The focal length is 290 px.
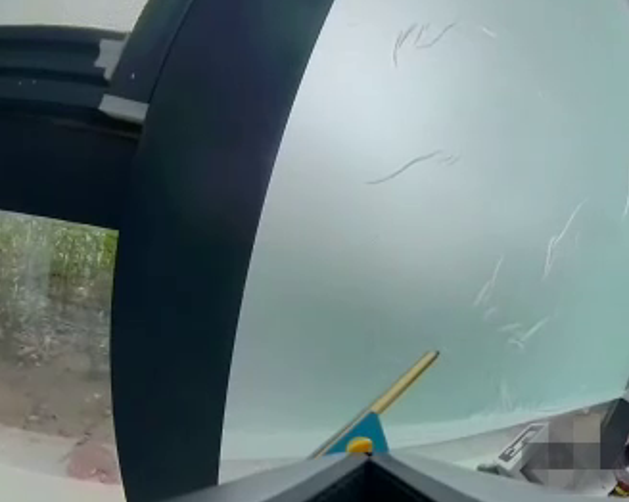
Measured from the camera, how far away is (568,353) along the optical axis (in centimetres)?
48.7

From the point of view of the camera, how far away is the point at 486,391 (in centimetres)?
41.2

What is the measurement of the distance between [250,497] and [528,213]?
19.15 inches

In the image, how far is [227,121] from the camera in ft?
0.52

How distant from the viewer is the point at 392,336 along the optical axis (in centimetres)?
33.9

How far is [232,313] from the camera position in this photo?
17.0 cm

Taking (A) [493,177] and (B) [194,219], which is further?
(A) [493,177]

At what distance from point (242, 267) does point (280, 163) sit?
14.4 centimetres

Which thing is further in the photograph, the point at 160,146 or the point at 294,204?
the point at 294,204

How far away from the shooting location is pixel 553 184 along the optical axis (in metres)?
0.39

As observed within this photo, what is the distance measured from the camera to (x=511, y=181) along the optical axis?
35.9 centimetres

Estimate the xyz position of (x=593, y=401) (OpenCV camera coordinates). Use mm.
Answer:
(944, 477, 621)

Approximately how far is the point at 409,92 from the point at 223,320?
30.0cm

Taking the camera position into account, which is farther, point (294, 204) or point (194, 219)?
point (294, 204)

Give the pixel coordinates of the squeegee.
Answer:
(378, 410)

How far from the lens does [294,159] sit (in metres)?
0.28

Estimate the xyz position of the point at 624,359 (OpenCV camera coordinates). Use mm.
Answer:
(1145, 351, 660)

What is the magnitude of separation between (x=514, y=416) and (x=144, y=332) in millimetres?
675
